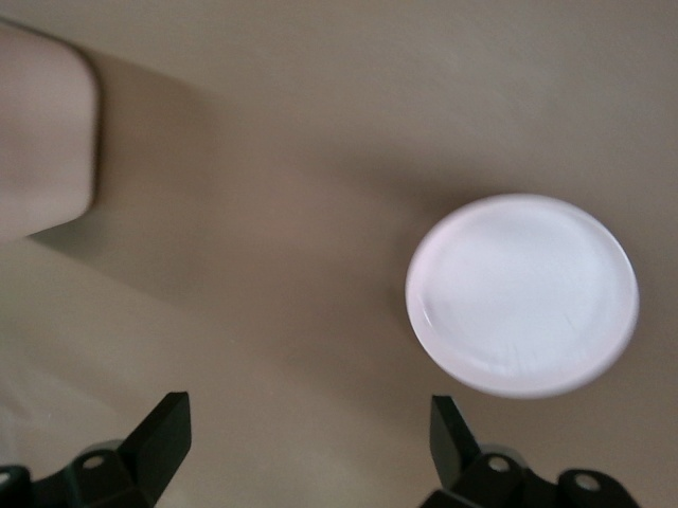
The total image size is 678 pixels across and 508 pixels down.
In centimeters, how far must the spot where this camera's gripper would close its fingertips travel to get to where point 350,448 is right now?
35.9

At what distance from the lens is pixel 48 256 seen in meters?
0.548

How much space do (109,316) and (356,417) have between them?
0.351 m

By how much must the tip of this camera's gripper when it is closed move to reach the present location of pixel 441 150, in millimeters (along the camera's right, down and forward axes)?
(98, -152, 194)

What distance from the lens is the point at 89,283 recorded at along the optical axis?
1.761 ft

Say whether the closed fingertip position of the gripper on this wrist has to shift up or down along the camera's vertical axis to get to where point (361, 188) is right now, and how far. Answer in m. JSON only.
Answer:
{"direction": "up", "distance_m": 0.123}

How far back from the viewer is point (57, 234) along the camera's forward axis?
1.739ft

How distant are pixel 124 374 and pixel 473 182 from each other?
1.702ft

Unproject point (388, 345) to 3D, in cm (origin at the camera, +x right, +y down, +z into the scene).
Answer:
(4.9, 9.4, 42.8)

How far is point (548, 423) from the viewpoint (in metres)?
0.397

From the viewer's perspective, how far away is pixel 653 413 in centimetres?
36.4

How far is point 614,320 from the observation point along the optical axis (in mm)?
344

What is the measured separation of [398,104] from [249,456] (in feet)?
1.535

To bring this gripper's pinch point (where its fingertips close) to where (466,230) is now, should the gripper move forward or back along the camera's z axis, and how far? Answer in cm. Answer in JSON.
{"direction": "forward", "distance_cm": 20.2}

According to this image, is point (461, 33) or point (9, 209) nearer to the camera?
point (461, 33)

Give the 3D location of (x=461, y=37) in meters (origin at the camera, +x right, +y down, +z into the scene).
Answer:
(0.097, -0.176, 0.328)

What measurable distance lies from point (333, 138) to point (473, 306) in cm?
20.6

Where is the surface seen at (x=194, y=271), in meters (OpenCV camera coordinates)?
(-0.172, 0.018, 0.478)

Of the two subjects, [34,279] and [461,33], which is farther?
[34,279]

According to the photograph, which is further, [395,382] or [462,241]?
[395,382]

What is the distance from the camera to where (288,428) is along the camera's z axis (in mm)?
501

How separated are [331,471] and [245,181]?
36.0 centimetres

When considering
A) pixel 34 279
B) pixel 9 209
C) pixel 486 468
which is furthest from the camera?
pixel 34 279

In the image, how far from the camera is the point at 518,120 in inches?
13.09

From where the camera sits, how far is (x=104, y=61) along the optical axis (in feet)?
1.429

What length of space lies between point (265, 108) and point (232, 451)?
0.436 meters

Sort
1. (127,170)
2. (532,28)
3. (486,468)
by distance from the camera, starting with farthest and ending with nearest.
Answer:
(127,170) > (532,28) > (486,468)
